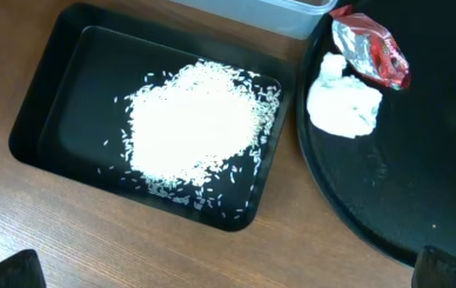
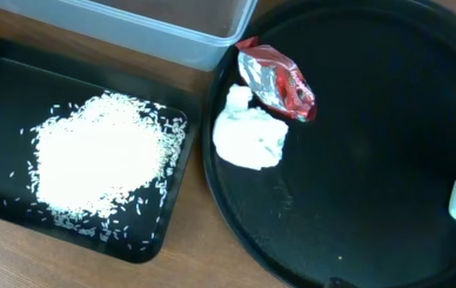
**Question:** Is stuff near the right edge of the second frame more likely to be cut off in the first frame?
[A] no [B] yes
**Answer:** B

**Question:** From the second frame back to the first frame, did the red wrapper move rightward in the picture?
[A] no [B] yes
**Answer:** B

